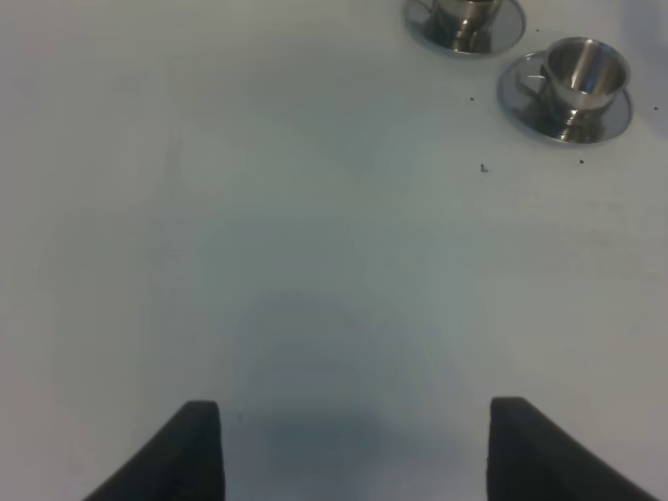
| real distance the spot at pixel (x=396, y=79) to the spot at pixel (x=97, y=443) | 35 cm |
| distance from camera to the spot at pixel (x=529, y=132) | 50 cm |
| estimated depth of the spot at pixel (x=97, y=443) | 36 cm |
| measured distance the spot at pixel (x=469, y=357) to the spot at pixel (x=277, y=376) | 12 cm |
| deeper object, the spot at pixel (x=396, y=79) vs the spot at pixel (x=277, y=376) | the spot at pixel (x=396, y=79) |
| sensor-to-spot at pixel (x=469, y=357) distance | 40 cm |
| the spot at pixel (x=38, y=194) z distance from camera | 45 cm |
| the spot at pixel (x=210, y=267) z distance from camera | 43 cm |
